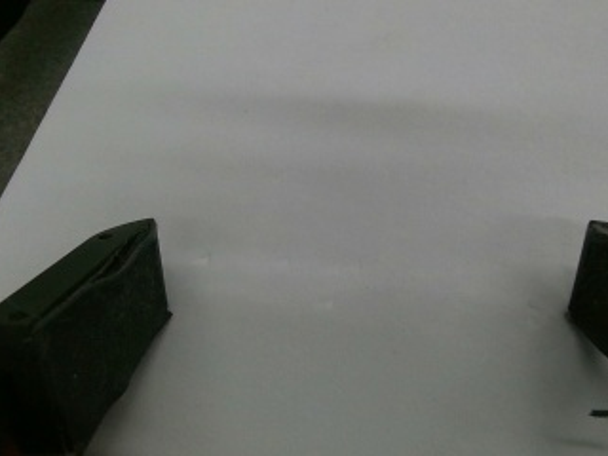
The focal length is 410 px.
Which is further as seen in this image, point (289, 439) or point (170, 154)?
point (170, 154)

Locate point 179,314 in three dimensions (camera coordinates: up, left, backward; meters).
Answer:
(-0.023, 0.033, -0.112)

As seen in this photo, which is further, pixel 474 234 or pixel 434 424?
pixel 474 234

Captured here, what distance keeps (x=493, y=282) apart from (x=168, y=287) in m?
0.099

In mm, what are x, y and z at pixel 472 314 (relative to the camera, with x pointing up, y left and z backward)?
(-27, -52, -124)

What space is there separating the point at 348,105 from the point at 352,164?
0.029 meters

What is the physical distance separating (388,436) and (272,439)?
0.084 feet

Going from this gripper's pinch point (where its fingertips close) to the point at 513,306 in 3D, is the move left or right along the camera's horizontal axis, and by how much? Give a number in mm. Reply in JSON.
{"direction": "right", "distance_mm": 39}

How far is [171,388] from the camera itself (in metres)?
0.097

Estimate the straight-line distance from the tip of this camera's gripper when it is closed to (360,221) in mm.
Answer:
29

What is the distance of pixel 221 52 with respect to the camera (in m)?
0.184

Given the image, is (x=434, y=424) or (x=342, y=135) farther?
(x=342, y=135)

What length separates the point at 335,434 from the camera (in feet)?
0.338

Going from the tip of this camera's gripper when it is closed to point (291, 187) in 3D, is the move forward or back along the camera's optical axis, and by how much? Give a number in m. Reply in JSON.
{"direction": "forward", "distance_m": 0.036}

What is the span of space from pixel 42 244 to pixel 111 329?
68 millimetres

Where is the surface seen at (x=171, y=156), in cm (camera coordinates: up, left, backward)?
(2.7, 5.0, -16.0)

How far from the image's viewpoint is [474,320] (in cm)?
12.3

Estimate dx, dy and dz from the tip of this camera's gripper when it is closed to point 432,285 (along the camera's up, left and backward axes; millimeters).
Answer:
(-11, -26, -17)

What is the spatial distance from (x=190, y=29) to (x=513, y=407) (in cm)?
19.4

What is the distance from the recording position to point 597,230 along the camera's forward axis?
3.35 inches

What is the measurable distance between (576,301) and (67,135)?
0.183m

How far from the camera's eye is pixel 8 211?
14.3 cm

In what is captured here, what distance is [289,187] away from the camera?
0.489ft

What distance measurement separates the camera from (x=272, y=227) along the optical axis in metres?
0.142

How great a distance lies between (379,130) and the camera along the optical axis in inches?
6.19
